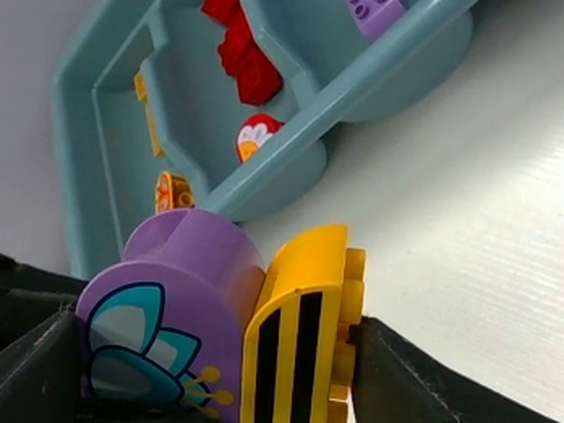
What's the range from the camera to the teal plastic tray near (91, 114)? 63.6 cm
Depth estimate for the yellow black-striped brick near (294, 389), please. 13.6 cm
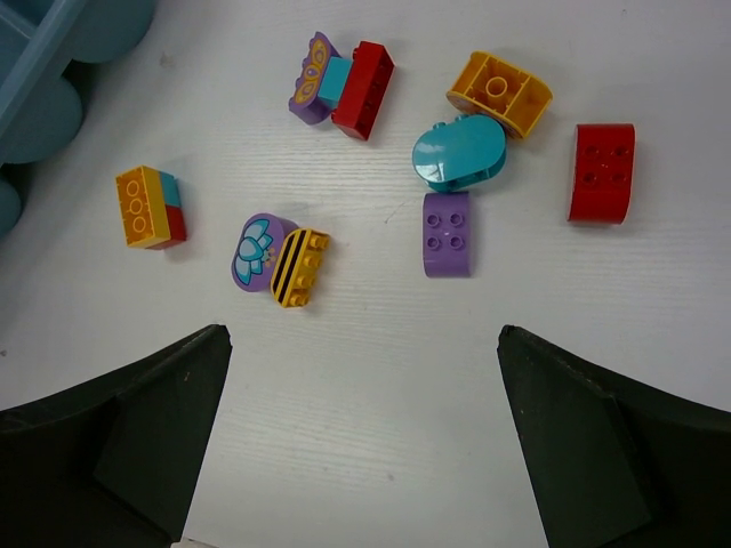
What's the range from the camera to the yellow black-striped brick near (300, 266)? 33.7 cm
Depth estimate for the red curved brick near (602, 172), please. 26.7 cm
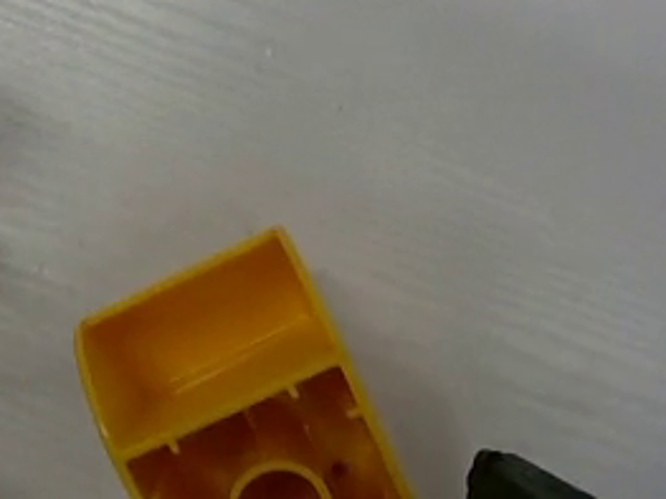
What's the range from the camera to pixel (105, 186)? 15.7 cm
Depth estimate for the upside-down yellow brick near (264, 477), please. 12.6 cm
